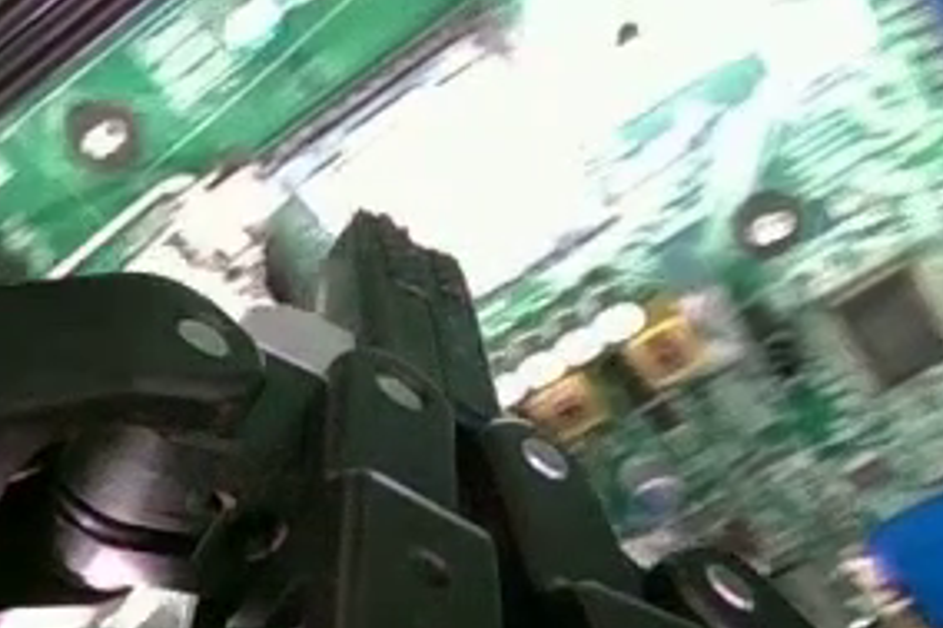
How wide is the chip at (901,340), for grasping purposes, in mm?
14 mm
So how far away from us is the chip at (901,340) in this picture, in mm?
220 mm
